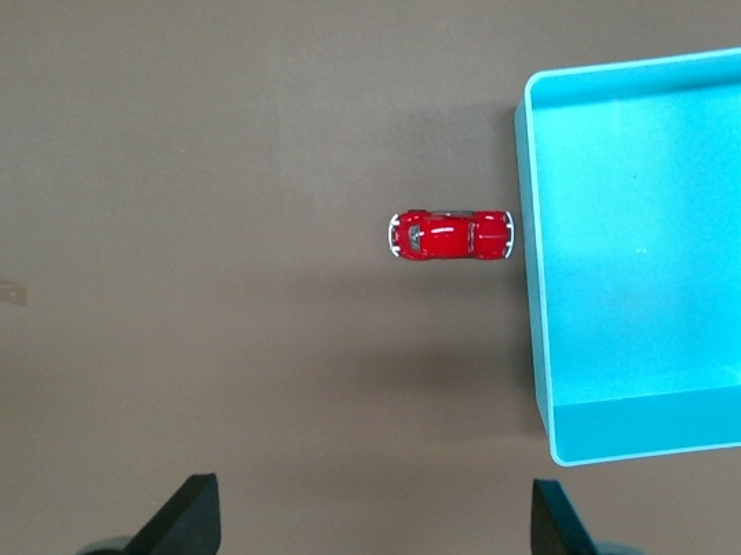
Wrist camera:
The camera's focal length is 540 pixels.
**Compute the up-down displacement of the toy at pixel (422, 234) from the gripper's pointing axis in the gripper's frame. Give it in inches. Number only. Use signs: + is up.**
3.1

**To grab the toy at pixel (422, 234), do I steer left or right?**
right

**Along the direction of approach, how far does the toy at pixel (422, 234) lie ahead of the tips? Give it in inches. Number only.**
13.0

